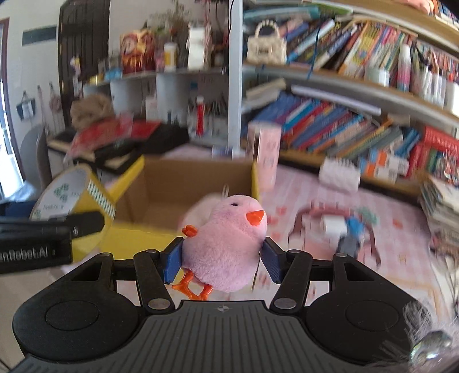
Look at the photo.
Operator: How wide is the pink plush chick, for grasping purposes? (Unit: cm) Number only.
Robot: 4.5
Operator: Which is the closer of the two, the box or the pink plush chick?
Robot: pink plush chick
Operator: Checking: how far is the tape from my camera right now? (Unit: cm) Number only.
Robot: 18.5
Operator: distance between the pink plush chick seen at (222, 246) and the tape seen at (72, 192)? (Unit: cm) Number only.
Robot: 17.4
